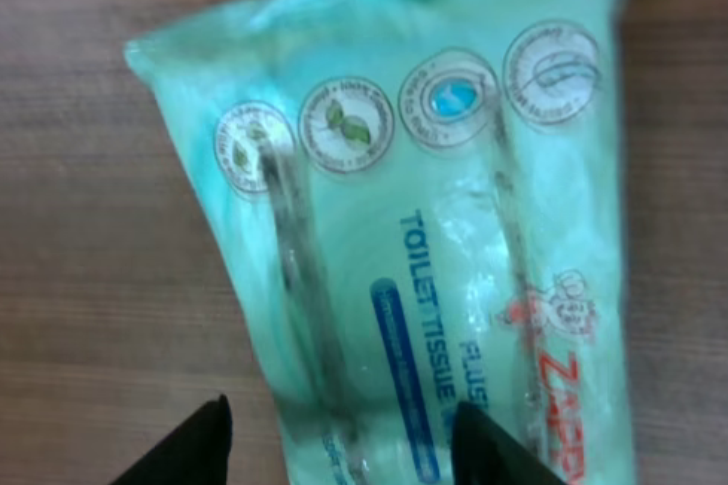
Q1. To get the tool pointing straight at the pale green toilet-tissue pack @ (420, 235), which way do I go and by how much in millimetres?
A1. Right: 14 millimetres, up: 39 millimetres

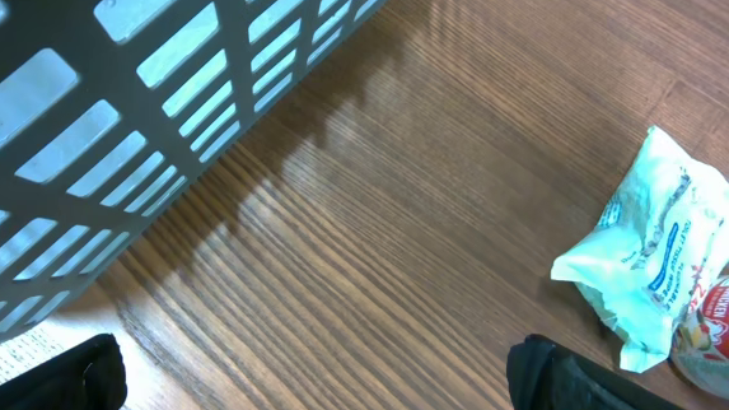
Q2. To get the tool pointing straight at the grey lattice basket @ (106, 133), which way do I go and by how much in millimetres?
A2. Left: 59 millimetres, up: 42 millimetres

